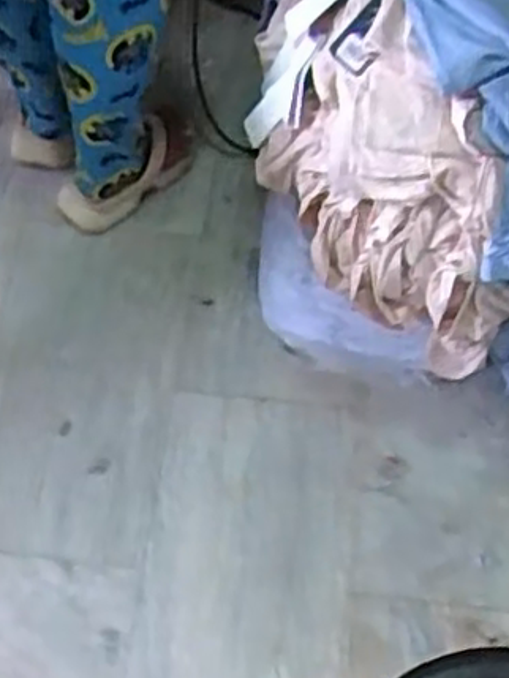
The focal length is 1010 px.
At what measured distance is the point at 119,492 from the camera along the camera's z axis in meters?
1.459

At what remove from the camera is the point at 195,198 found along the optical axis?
1751 millimetres

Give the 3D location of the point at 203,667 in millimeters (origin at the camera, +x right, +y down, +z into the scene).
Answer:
(-70, 443, 1328)

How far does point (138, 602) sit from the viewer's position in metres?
1.344

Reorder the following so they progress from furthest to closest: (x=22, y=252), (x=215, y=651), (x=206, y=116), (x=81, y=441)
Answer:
1. (x=206, y=116)
2. (x=22, y=252)
3. (x=81, y=441)
4. (x=215, y=651)

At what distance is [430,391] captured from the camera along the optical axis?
1.554m

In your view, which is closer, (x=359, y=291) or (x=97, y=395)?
(x=359, y=291)

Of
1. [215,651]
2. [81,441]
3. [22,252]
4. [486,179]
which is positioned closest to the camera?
[486,179]

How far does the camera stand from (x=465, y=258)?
1.213 meters

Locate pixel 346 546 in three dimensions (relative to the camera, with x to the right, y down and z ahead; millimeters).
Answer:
(134, 300, 1441)

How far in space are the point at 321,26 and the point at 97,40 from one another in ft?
1.099

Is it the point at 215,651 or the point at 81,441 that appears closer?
the point at 215,651

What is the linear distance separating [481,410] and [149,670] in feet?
2.097

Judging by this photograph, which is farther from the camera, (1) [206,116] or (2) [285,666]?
(1) [206,116]

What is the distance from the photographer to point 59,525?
1.427 meters

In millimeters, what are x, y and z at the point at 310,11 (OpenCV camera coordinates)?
(71, -406, 1299)

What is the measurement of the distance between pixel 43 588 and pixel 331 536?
0.415 metres

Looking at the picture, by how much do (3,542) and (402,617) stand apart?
0.573 m

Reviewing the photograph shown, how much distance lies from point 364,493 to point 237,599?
0.813 feet

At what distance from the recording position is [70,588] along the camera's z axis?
4.506ft

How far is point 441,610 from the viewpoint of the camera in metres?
1.389

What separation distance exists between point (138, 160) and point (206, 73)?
428mm

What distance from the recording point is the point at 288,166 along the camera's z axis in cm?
134.3
